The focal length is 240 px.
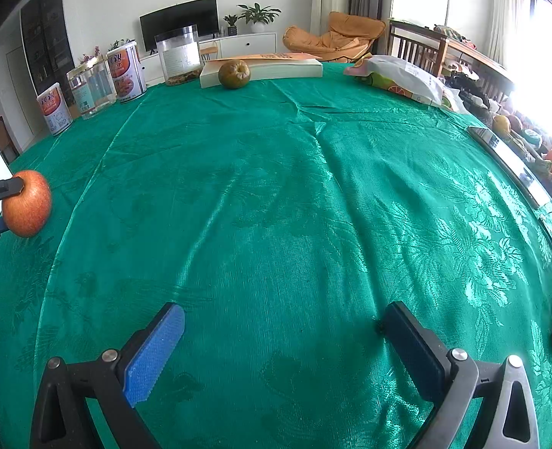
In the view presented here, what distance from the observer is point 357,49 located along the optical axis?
1.28 metres

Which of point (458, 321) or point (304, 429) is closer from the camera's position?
point (304, 429)

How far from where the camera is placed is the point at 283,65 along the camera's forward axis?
32.6 cm

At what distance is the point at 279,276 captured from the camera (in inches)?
4.91

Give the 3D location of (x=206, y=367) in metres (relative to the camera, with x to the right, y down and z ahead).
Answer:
(-0.034, 0.068, 0.094)

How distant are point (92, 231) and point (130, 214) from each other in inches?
1.60

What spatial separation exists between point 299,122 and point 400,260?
0.17 meters

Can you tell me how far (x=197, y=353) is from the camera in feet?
0.32

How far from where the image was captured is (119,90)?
13.16 inches

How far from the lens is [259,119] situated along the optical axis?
0.24 meters

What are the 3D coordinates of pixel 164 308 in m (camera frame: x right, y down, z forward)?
(-0.053, 0.039, 0.097)

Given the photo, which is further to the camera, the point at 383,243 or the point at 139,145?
the point at 139,145

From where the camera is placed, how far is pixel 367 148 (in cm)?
19.9

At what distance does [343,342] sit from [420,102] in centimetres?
37.8

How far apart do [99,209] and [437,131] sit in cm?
38.7

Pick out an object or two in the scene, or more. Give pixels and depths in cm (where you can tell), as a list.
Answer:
- glass jar (90, 87)
- printed snack bag (398, 76): 28.3 cm
- smaller tin (54, 110)
- greenish-brown round fruit (234, 73): 28.9 cm
- thick book (279, 68): 32.9 cm
- clear plastic jar (178, 55)

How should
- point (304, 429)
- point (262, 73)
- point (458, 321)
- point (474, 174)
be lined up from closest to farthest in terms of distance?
point (304, 429) → point (458, 321) → point (474, 174) → point (262, 73)

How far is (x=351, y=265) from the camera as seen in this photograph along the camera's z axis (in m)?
0.13
